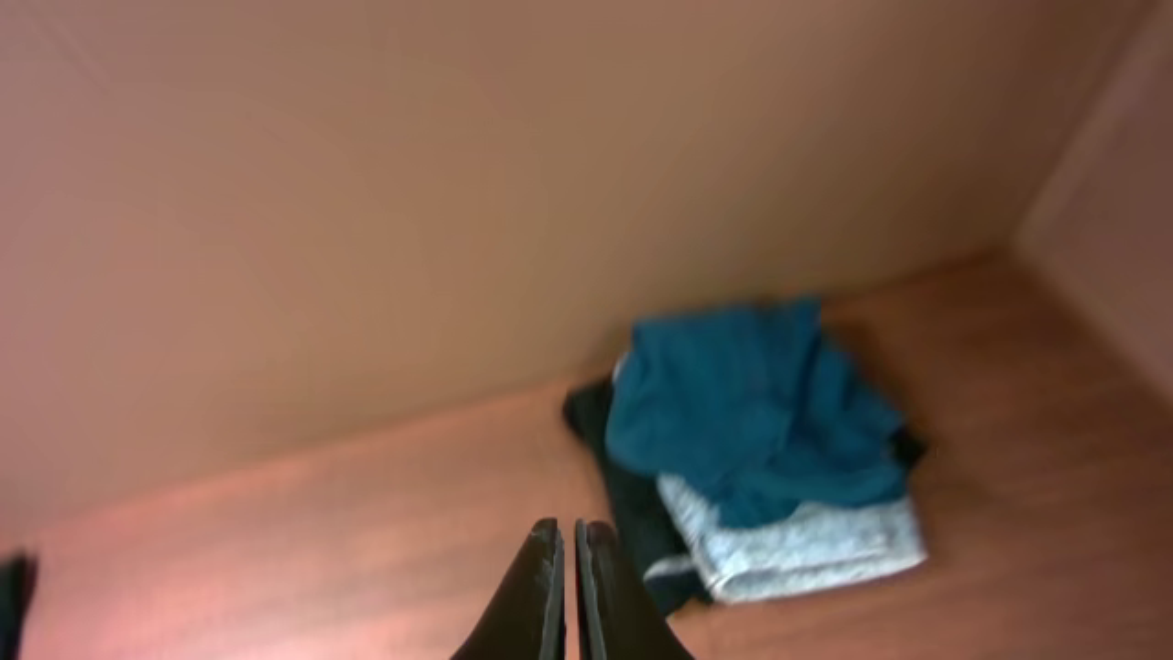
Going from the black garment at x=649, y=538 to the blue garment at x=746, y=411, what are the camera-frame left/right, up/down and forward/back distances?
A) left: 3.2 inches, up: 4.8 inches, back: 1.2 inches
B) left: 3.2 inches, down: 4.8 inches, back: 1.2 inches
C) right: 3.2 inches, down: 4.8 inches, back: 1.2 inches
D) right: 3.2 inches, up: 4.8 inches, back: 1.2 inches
D
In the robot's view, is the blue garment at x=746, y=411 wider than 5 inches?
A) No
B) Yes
B
